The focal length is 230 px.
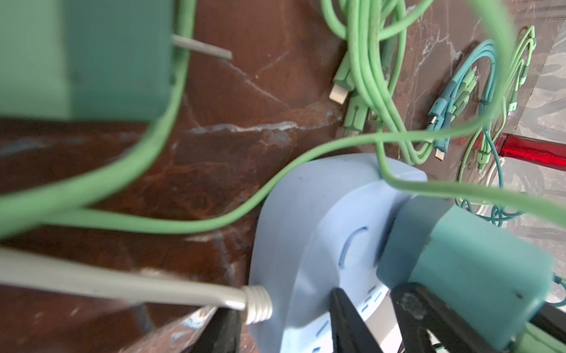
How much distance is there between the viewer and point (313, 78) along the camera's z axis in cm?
9.2

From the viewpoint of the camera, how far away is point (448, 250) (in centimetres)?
8.4

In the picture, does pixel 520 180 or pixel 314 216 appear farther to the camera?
pixel 520 180

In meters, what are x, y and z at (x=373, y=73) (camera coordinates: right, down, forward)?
(0.037, -0.039, 0.092)

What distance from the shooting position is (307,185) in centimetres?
8.3

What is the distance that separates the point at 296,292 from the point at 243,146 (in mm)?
51

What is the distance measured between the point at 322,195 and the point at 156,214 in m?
0.053

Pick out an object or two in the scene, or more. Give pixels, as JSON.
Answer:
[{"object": "white cord", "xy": [102, 278]}]

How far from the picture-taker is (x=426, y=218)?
0.091 metres

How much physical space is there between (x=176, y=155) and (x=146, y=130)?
0.033ft

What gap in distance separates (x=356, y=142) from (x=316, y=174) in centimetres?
2.9

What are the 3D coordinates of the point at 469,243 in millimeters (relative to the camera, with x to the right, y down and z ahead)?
(66, 22, 81)

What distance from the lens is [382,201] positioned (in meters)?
0.092

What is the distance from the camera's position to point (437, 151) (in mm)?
218

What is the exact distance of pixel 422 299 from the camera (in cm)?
8.6

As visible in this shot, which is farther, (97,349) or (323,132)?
(323,132)

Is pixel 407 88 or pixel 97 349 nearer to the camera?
pixel 97 349

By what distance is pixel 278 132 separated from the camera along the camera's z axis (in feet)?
0.295
